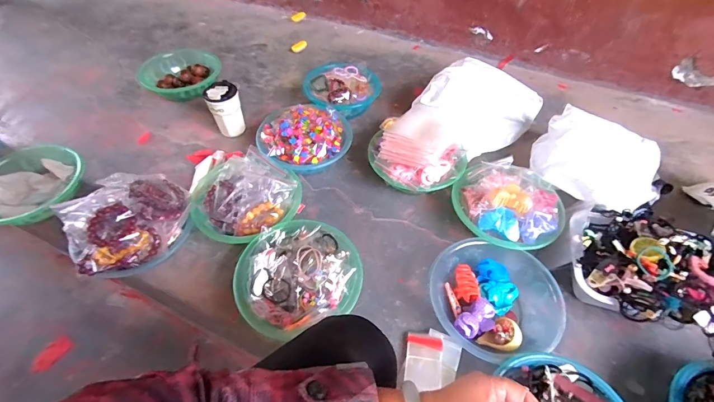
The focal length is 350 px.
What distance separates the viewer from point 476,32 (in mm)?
1256

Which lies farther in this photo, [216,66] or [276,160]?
[216,66]

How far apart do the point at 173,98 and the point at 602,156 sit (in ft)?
3.979

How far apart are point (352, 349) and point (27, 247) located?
1285 millimetres

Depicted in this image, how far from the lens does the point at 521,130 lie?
1.025 meters

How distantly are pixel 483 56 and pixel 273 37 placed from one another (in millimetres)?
788

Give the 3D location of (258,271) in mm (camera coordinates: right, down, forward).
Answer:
(-189, 134, 672)

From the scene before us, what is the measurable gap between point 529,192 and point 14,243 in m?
1.573

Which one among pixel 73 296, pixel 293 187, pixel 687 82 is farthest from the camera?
pixel 687 82

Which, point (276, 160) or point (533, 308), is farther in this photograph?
point (276, 160)

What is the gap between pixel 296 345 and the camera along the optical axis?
0.418 m

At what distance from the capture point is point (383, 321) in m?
0.693

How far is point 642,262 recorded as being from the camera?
2.083 feet

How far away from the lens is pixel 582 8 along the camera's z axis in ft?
3.474

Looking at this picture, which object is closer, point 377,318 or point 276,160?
point 377,318

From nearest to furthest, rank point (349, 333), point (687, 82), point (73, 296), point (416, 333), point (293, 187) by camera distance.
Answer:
point (349, 333) < point (416, 333) < point (293, 187) < point (73, 296) < point (687, 82)

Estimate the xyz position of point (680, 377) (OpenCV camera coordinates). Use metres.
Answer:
(0.517, 0.281, 0.561)

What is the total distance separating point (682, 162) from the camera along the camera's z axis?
0.979 meters

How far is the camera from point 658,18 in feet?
3.283

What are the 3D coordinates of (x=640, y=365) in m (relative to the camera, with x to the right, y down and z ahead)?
(0.520, 0.301, 0.643)

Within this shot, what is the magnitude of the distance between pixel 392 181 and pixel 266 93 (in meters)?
0.510

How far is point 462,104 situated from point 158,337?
3.305 feet

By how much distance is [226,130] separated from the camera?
3.185 feet
